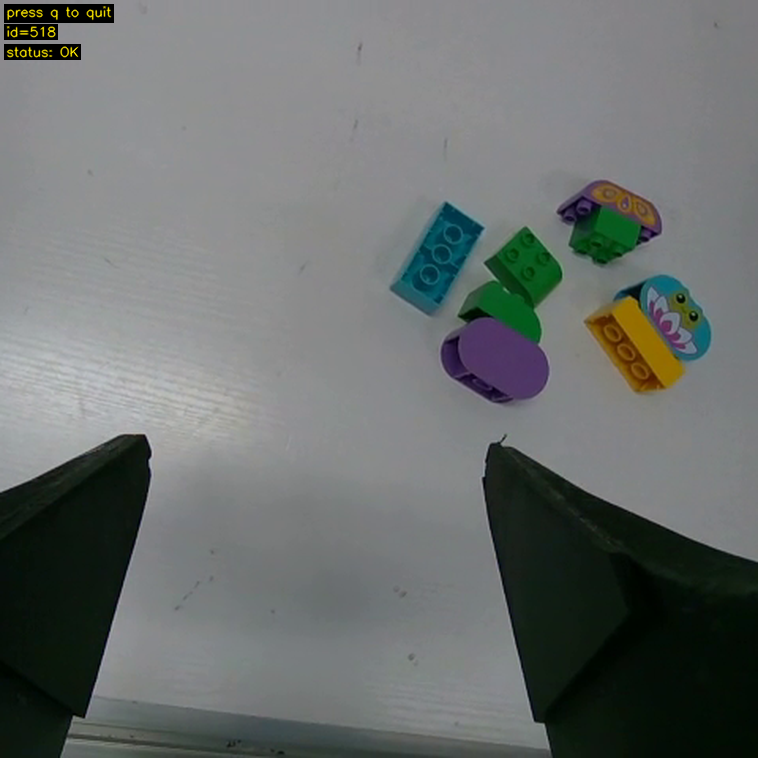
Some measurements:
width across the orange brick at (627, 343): 3.6 cm
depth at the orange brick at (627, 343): 41.1 cm
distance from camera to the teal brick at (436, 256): 40.2 cm
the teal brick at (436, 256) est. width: 3.1 cm
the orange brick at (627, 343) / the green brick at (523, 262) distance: 8.9 cm
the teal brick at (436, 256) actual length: 6.9 cm
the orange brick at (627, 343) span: 6.6 cm
